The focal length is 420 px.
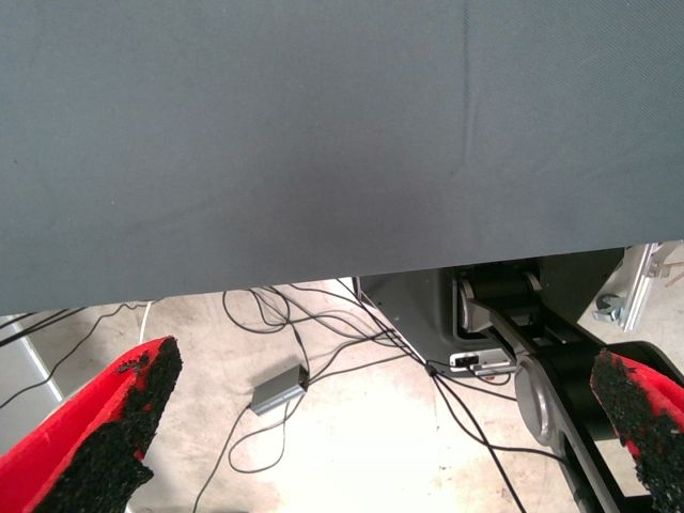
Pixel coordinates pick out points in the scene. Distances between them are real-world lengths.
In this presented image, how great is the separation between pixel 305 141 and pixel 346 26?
65 millimetres

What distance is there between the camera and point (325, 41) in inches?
8.82

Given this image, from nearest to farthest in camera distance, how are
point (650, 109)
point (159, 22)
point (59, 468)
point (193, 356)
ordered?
point (59, 468) < point (159, 22) < point (650, 109) < point (193, 356)

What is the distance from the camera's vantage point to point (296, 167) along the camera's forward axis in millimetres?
255

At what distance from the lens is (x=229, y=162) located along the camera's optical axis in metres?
0.255

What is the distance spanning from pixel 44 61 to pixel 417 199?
0.736ft

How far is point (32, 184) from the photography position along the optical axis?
0.257 m

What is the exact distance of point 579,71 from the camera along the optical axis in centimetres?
23.1

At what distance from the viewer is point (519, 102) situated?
23.8 cm

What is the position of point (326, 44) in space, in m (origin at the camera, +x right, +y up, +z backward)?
(-0.012, 0.118, -0.225)

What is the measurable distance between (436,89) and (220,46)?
0.121 metres

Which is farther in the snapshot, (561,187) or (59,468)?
(561,187)

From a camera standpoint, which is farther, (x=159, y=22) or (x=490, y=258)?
(x=490, y=258)

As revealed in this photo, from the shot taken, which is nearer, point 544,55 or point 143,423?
point 143,423

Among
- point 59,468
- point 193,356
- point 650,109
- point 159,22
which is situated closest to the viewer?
point 59,468

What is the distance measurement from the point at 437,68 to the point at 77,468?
23.4 centimetres

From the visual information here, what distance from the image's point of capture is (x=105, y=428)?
0.068m

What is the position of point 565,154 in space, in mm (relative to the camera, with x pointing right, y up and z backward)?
(133, 66, -254)

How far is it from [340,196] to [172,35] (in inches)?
4.98

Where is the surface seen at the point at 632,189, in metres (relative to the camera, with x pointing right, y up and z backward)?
(0.182, 0.047, -0.266)

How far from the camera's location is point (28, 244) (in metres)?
0.276

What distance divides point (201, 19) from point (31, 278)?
0.698 feet

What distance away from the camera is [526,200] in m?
0.268
